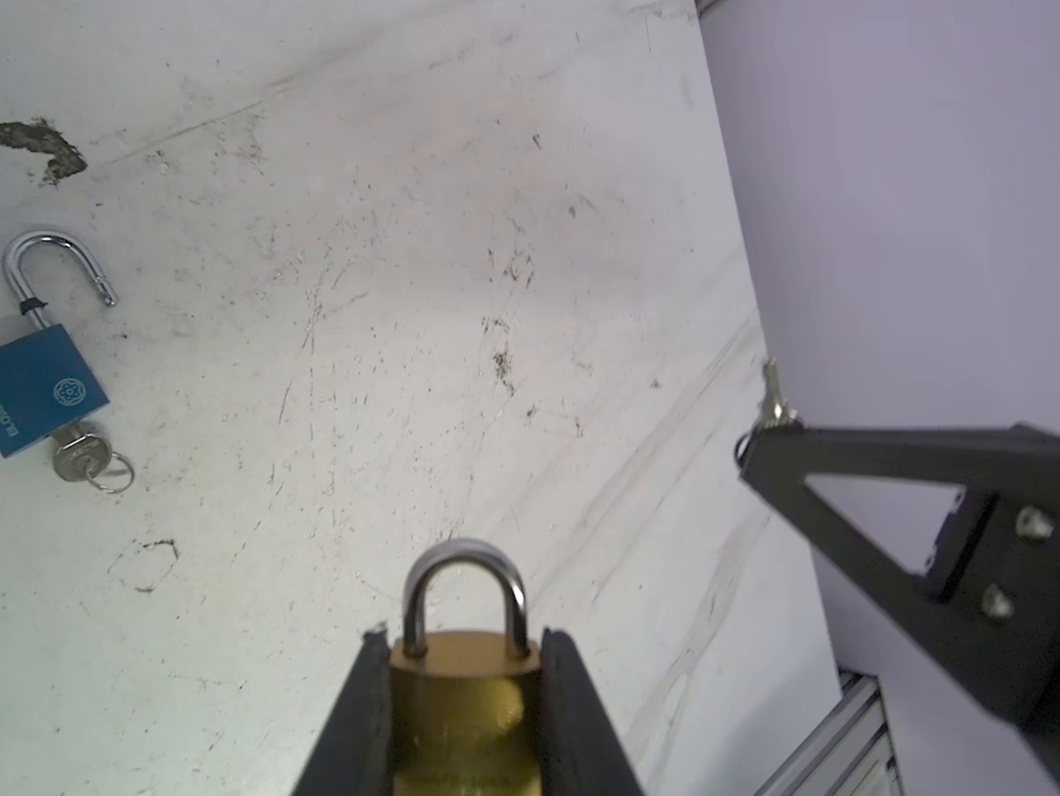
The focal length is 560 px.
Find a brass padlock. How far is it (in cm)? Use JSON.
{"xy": [465, 677], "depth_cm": 7.9}
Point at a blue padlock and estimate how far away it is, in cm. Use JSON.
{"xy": [30, 387], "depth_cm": 20.9}
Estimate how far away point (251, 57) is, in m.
0.30
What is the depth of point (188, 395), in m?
0.25
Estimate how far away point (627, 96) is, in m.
0.50
